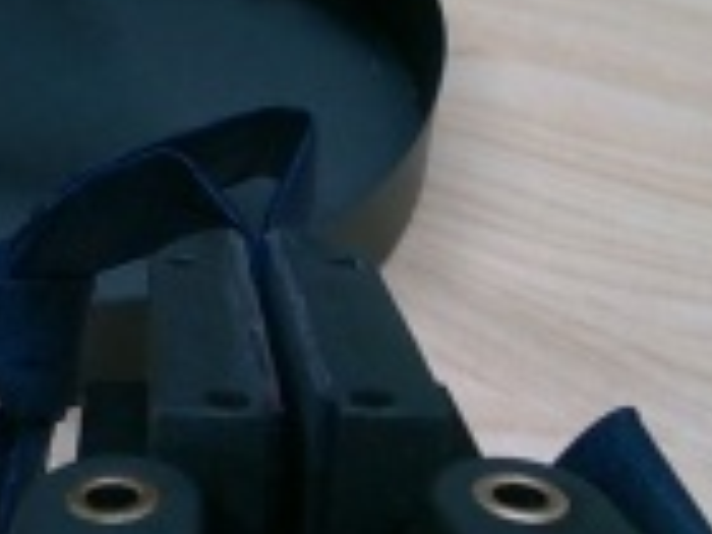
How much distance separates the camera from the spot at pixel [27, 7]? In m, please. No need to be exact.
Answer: 0.28
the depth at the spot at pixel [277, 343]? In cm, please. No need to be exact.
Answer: 10
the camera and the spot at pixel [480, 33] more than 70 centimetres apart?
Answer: Nope
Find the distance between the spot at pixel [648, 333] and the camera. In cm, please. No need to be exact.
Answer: 23
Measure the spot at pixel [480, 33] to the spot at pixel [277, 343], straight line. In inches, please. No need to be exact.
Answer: 8
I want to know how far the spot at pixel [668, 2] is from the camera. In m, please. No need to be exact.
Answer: 0.30
